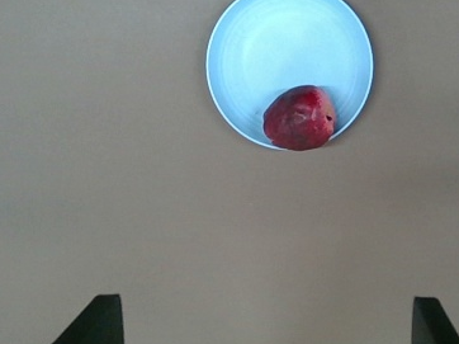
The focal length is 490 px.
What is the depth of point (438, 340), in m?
0.124
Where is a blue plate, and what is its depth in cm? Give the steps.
Position in the image: (280, 39)
Opposite edges: (207, 78), (370, 47)
Span in the image = √((370 − 207)² + (78 − 47)²) = 166 px
Real span ≈ 19.8 cm
Distance from the camera = focal length × real span / span in the image = 490 × 19.8 / 166 = 58.4 cm
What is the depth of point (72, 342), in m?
0.120
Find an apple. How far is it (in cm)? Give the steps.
Position in the image: (299, 118)
Opposite edges: (262, 126), (334, 112)
Span in the image = √((334 − 262)² + (126 − 112)²) = 73 px
Real span ≈ 8.5 cm
Distance from the camera = focal length × real span / span in the image = 490 × 8.5 / 73 = 57.1 cm
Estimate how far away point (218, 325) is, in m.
0.681
